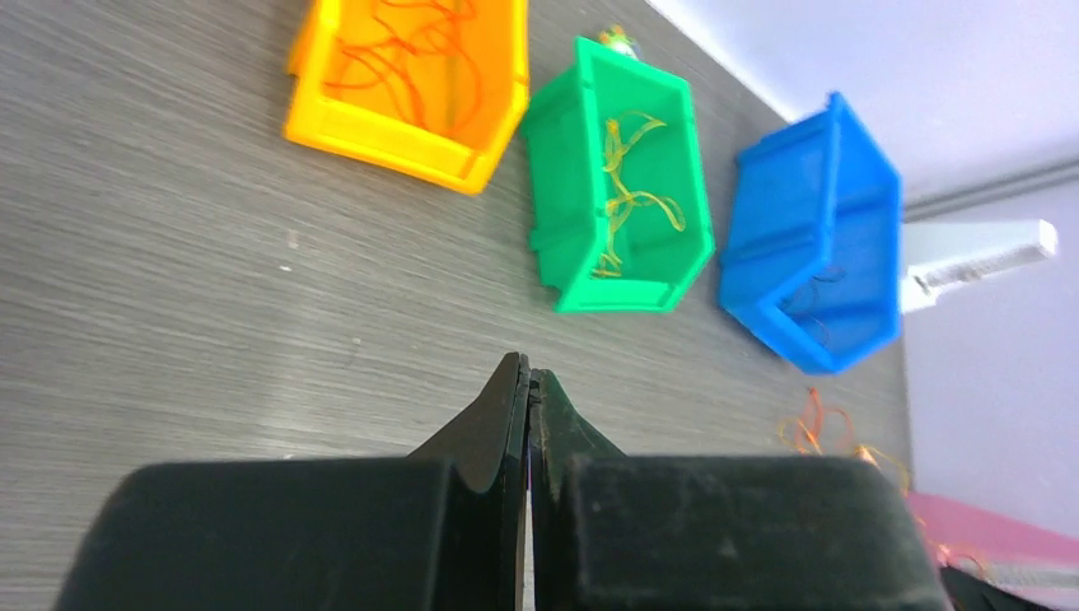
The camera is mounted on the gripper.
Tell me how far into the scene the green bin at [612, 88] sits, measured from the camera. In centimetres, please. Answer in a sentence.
The depth of the green bin at [612, 88] is 41.5 centimetres.

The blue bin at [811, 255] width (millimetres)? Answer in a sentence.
The breadth of the blue bin at [811, 255] is about 182 millimetres.

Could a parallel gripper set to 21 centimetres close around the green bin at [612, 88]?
Yep.

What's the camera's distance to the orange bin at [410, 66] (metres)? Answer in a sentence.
In camera coordinates, the orange bin at [410, 66] has a depth of 0.370 metres.

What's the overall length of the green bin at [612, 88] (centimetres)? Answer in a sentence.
Measured end to end, the green bin at [612, 88] is approximately 18.8 centimetres.

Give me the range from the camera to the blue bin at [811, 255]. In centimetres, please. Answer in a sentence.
The blue bin at [811, 255] lies at roughly 47.1 centimetres from the camera.

